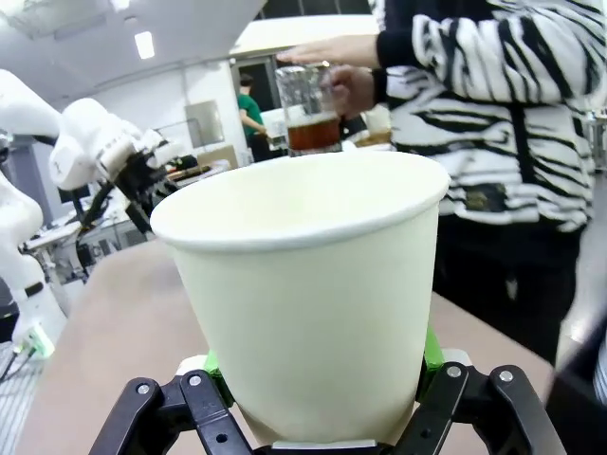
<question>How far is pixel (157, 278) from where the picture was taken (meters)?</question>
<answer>0.698</answer>
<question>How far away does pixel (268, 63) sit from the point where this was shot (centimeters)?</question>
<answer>621.6</answer>
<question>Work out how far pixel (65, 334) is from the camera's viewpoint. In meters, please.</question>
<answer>0.521</answer>
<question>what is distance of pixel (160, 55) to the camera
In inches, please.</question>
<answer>185.4</answer>
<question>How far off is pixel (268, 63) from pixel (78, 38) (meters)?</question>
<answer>4.130</answer>
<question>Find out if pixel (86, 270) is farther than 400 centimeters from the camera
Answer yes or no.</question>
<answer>no</answer>
